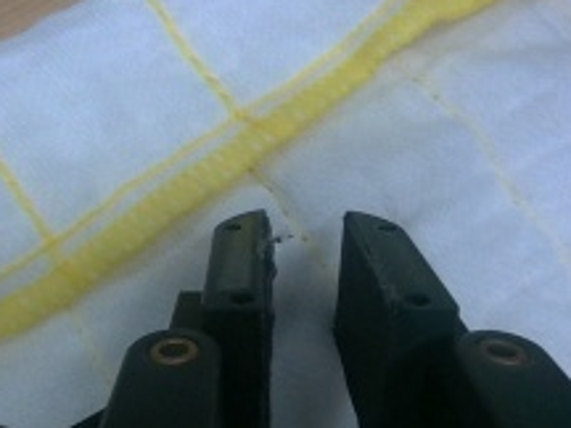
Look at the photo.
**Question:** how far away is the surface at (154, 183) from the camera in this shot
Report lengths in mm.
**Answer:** 108

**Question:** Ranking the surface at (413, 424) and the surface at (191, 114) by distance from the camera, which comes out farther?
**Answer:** surface at (191, 114)

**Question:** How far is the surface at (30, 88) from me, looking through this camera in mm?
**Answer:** 124

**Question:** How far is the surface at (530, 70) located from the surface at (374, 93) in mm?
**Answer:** 38

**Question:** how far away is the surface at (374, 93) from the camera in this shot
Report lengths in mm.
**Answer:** 137

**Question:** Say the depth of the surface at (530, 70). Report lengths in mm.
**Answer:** 142

